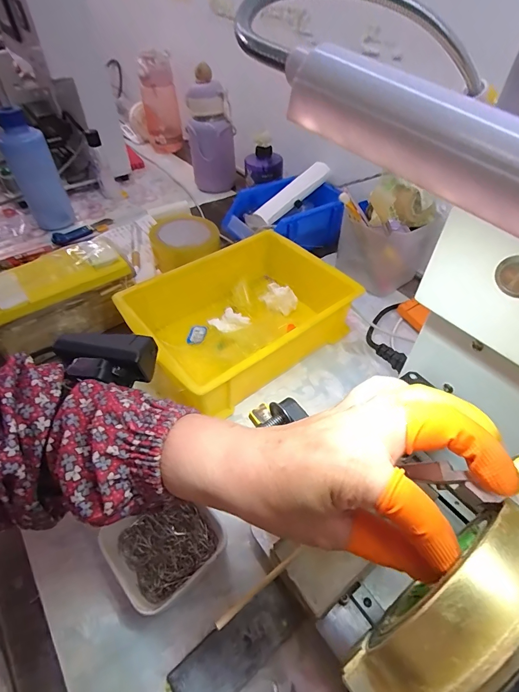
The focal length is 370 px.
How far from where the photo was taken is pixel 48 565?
0.961 feet

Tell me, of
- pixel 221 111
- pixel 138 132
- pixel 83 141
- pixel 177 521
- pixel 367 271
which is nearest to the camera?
pixel 177 521

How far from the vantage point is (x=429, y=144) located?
3.31 inches

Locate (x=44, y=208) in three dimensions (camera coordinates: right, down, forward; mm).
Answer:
(-440, -280, 746)

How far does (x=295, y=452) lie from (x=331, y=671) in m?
0.20

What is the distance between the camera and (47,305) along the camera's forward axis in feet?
1.31

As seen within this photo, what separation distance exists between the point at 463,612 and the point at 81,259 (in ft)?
1.52

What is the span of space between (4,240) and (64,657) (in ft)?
2.11

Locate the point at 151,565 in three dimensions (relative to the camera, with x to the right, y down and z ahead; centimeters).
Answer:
(-8.4, 17.1, 28.6)

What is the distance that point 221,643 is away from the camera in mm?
262

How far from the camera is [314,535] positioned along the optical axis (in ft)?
0.55

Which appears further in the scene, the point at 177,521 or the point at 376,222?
the point at 376,222

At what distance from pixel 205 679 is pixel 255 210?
56.7 centimetres

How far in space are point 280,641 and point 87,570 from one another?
0.16 metres

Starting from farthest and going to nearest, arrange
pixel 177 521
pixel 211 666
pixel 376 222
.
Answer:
pixel 376 222 → pixel 177 521 → pixel 211 666

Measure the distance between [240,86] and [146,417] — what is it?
942 mm

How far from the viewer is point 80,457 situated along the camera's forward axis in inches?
8.05

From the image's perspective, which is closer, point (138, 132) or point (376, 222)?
point (376, 222)

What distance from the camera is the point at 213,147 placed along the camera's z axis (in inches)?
27.36

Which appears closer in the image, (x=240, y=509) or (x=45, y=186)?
(x=240, y=509)

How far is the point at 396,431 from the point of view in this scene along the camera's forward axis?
0.16 m

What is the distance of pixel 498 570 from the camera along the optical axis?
0.430 ft

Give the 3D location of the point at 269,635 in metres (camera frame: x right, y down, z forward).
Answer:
(0.007, 0.210, 0.266)
